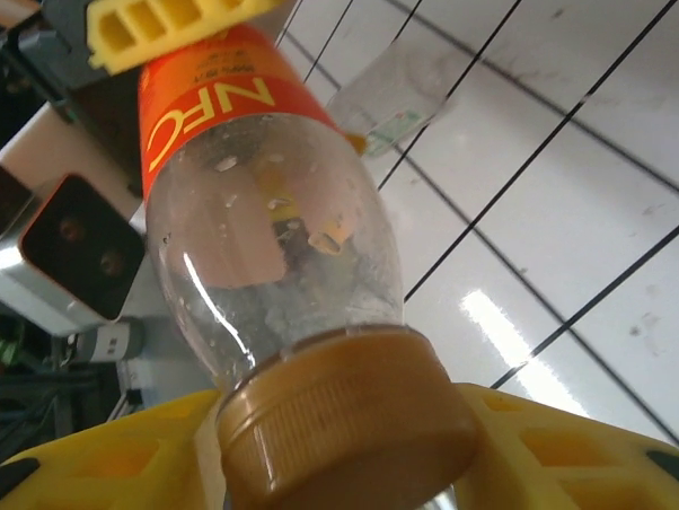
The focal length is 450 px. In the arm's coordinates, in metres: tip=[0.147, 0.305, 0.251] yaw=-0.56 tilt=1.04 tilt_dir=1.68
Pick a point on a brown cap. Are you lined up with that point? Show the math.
Brown cap: pixel (344, 414)
Going straight down, the gripper lands at: (643, 380)
Gap right in the image: about 0.022 m, ignoring height (the point only appears left of the landing spot because of the viewpoint)
Gap up in the image: about 0.002 m
Image right, in the arm's axes = (cos(yaw), sin(yaw)) = (cos(-0.56), sin(-0.56)) = (0.847, -0.531)
Image up, in the arm's axes = (-sin(yaw), cos(yaw)) = (0.531, 0.847)
Move = gap right * image right + gap up * image up = 0.022 * (0.847, -0.531) + 0.002 * (0.531, 0.847) = (0.020, -0.010) m
Target = tip + move = (0.147, 0.305) + (0.020, -0.010) = (0.167, 0.295) m
Distance to move = sqrt(0.020^2 + (-0.010)^2) = 0.022 m
Lined up (within 0.02 m)? 0.022 >= 0.02, so no
